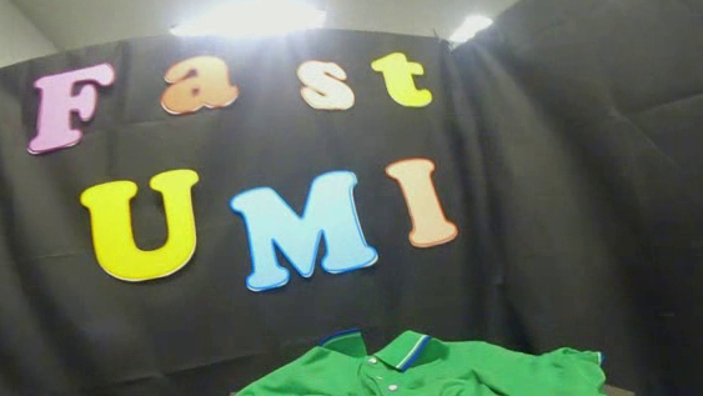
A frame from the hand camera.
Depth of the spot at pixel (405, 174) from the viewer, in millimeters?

It's 1210mm away.

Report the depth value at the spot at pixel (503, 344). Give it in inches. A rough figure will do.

Roughly 43in from the viewpoint.

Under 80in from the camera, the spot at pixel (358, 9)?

no

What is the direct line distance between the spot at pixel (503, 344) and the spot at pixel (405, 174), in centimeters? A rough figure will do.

Looks like 65cm.

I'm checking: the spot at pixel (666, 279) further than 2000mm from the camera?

no

